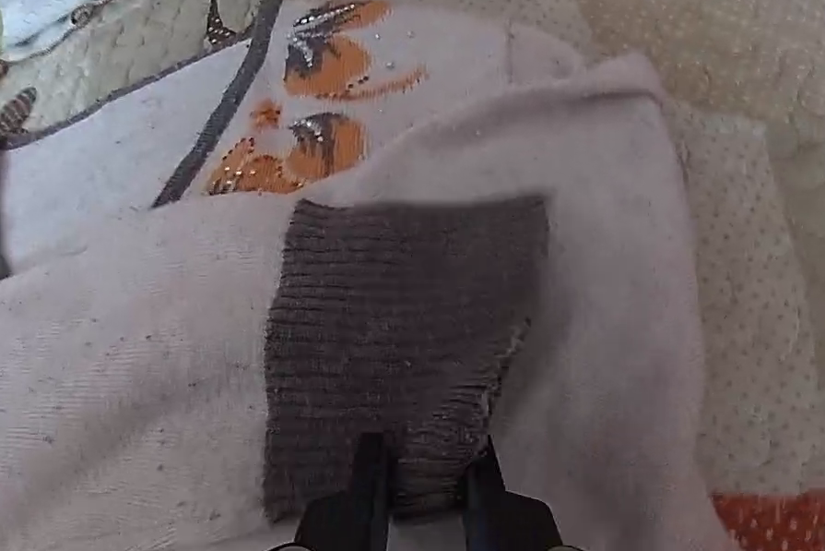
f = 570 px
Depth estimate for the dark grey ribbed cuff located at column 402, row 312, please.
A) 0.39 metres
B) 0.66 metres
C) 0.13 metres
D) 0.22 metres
C) 0.13 metres
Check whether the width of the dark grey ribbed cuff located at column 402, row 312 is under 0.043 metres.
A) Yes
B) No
B) No
